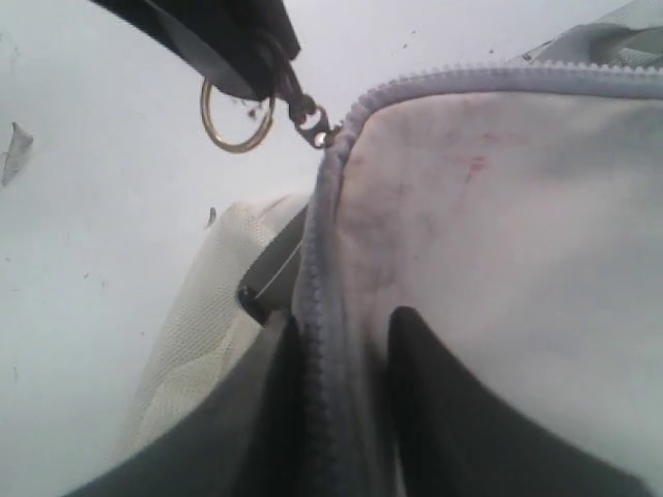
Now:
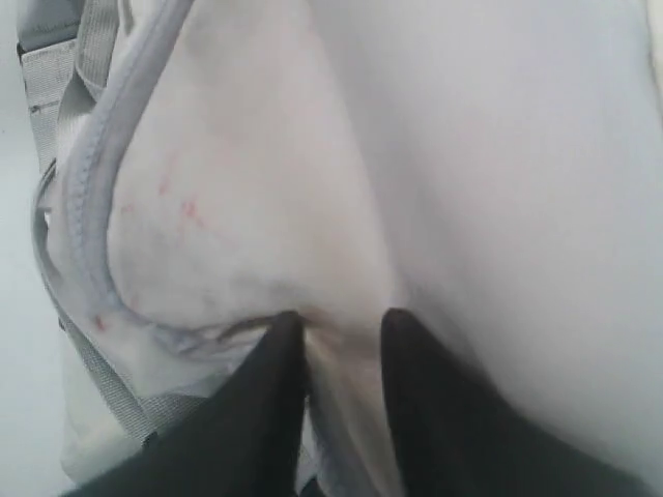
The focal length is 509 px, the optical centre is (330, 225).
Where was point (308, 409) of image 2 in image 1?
moved
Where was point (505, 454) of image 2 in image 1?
on the gripper
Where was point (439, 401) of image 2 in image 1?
on the gripper
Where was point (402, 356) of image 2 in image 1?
on the gripper
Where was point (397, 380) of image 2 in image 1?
on the gripper
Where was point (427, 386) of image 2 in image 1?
on the gripper
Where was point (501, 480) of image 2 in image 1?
on the gripper
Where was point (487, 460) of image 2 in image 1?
on the gripper
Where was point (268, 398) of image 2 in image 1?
on the gripper
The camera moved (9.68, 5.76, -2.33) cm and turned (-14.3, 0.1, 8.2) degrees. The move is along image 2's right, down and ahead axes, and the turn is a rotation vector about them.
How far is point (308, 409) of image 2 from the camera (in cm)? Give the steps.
In image 1: it moved, so can't triangulate
Depth ≈ 11.4 cm
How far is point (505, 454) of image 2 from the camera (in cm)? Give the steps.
In image 1: it moves with the camera, so can't triangulate
Depth ≈ 6.3 cm
